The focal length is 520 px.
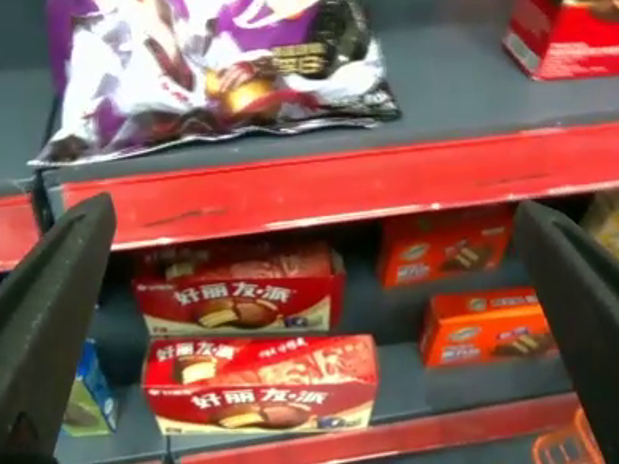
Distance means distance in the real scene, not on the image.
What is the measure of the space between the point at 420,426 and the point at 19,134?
1.964 feet

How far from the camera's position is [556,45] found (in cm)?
33.6

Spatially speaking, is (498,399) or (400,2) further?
(498,399)

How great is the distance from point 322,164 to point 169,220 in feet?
0.305

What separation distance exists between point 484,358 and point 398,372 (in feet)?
0.394

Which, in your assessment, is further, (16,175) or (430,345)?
(430,345)

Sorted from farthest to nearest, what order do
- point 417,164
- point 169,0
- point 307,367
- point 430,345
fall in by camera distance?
point 430,345, point 307,367, point 417,164, point 169,0

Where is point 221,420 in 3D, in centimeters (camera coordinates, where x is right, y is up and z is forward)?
(-10.1, -21.6, 59.8)

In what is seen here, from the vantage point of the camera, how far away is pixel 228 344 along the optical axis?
0.588 m

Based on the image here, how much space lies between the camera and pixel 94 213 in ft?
0.359

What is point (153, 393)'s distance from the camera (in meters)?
0.548

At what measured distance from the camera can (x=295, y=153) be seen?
0.299m

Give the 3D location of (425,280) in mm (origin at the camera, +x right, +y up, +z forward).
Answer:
(170, -71, 785)

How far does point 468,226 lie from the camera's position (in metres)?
0.722

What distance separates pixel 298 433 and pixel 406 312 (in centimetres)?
23.5

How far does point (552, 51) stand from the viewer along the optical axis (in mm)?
340

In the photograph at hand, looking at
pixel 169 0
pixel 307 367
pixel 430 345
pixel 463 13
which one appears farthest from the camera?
pixel 430 345

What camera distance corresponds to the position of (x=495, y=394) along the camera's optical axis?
72.5cm

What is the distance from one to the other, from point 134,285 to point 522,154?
1.545 feet

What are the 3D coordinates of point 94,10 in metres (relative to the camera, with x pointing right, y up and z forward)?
(-0.103, 0.106, 0.243)

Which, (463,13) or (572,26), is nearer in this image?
(572,26)

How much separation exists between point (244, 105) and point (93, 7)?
0.086m

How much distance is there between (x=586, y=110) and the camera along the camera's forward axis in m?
0.334
